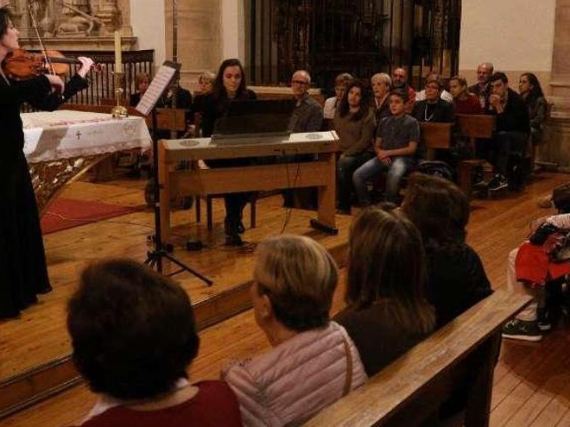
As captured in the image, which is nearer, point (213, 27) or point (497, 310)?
point (497, 310)

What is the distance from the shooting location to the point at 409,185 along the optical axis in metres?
2.99

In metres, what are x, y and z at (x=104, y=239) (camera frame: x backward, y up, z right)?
(-5.41, -0.17, -1.20)

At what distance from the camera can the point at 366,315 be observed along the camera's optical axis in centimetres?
214

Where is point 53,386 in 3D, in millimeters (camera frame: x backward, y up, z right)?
(-3423, -733, -980)

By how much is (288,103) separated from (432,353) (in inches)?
118

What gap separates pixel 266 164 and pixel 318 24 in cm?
680

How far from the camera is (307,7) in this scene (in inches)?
451

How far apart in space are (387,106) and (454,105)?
3.38 ft

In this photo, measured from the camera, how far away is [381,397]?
181 centimetres

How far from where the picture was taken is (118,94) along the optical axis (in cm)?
580

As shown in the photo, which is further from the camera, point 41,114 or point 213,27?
point 213,27

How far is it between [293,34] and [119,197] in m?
5.38

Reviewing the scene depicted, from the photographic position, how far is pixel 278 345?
6.12 feet

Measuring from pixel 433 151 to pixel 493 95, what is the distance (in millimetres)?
1197

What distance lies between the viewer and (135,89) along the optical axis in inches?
409

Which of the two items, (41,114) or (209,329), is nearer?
(209,329)

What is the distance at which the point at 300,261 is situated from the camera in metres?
1.89

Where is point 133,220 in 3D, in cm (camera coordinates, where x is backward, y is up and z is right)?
(-604, -5, -113)

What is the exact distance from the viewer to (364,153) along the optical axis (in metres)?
6.84

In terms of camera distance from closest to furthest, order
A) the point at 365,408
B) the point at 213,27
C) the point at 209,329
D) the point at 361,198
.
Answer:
the point at 365,408 → the point at 209,329 → the point at 361,198 → the point at 213,27

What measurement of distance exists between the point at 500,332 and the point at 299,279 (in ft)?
3.24

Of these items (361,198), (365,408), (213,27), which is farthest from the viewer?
(213,27)
